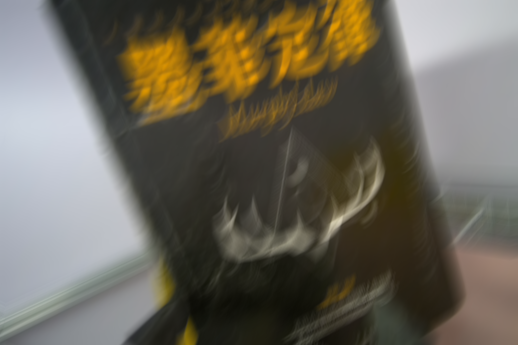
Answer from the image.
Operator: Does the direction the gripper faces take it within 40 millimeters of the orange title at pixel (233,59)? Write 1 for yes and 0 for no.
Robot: 0
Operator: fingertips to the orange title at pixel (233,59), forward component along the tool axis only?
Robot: 48 millimeters
